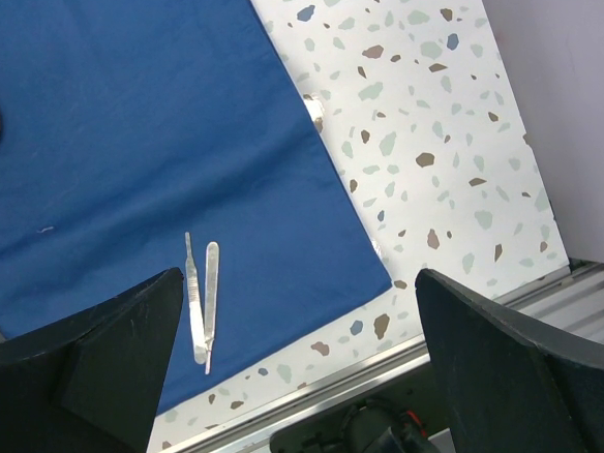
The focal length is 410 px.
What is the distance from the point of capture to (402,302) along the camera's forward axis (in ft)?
1.348

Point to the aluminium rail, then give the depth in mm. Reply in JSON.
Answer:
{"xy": [561, 305], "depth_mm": 429}

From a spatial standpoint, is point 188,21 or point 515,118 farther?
point 515,118

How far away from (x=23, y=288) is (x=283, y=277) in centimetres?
23.0

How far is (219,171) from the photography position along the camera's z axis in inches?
13.90

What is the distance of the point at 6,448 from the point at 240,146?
30.8cm

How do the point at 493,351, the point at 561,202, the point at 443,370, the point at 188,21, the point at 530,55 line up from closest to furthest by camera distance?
the point at 493,351 < the point at 443,370 < the point at 188,21 < the point at 530,55 < the point at 561,202

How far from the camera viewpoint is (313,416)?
407 mm

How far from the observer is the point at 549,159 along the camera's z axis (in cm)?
42.3

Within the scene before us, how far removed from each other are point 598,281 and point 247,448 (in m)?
0.409

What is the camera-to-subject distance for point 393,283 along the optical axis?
1.339ft

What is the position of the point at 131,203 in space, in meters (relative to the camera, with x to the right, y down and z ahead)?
(-0.147, -0.020, 0.351)

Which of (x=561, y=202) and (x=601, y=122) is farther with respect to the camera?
(x=561, y=202)

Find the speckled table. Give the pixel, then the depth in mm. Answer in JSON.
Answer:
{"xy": [419, 111], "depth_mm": 398}

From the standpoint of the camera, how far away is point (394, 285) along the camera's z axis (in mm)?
408

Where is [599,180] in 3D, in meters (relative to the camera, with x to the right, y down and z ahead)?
(0.292, -0.045, 0.395)

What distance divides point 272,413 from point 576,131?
409 mm

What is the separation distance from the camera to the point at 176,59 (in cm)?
36.3

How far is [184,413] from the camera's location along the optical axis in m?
0.393
